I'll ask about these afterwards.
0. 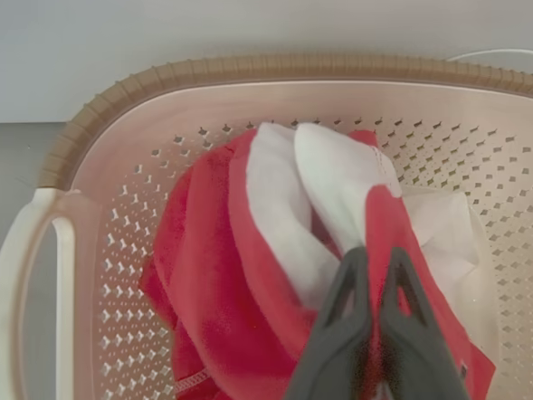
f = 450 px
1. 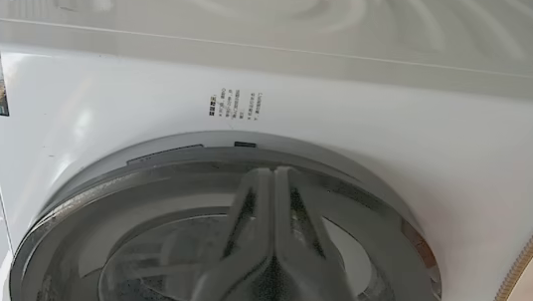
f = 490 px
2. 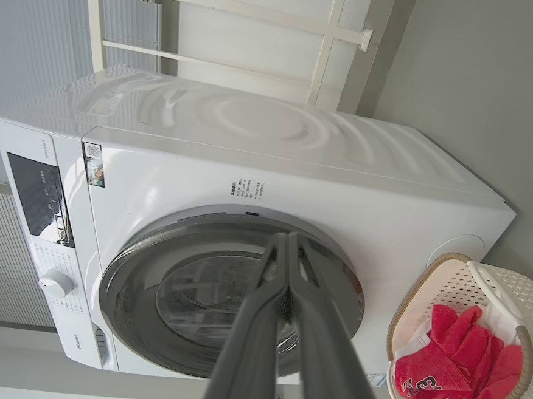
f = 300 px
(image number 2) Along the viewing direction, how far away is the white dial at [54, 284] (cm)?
54.3cm.
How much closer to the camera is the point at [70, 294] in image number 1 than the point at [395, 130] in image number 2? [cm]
18.0cm.
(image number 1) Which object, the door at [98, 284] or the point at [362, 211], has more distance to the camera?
The door at [98, 284].
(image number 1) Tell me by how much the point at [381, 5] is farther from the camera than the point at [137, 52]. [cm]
17.2cm.
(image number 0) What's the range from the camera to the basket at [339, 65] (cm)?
20.2cm.
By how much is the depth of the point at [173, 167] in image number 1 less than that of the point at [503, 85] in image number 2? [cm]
12.5cm.
